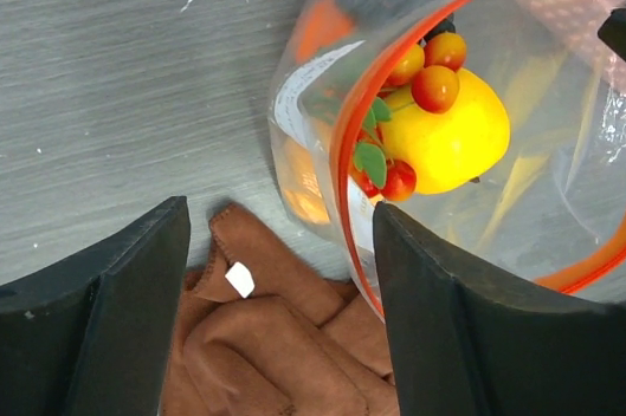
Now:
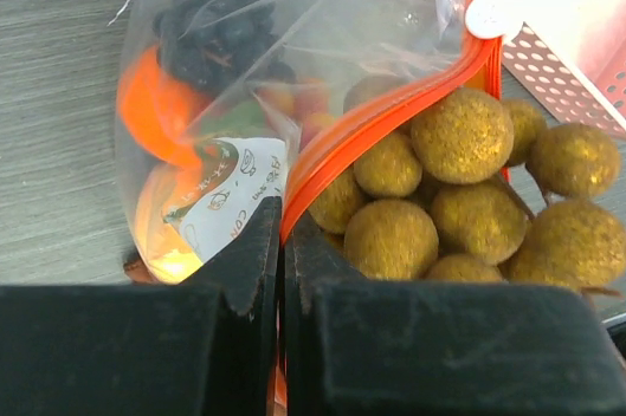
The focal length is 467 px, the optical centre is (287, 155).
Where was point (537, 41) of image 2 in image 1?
[591, 4]
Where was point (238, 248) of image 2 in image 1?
on the gripper
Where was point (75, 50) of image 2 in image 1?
[152, 35]
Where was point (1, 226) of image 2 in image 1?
[88, 195]
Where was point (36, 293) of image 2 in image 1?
on the gripper
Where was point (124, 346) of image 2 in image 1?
on the gripper
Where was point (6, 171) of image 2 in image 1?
[93, 146]
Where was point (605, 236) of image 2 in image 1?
moved
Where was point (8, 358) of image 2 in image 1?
on the gripper
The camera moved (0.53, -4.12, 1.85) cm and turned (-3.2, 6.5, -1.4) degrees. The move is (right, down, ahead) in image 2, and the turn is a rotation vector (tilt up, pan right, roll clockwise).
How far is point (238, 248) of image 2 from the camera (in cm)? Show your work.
Same point in image 1: it moves with the camera, so can't triangulate
Depth by eye ~ 10.2 cm
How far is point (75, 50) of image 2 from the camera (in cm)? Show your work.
Same point in image 1: (152, 35)
Lens distortion: small
Corrected for the turn = (152, 35) rotated by (3.2, -6.5, 1.4) degrees = (93, -3)
Disparity in y = -3 - 50 = -53 px
Pixels from centre = -3 - 155 = -158 px
Depth = (focal length * move down - pixels from centre * move ahead) / disparity = (467 * (-4.12) - (-158) * 1.85) / (-53) = (-1924.04 - (-292.3)) / (-53) = -1631.74 / (-53) = 30.8 cm
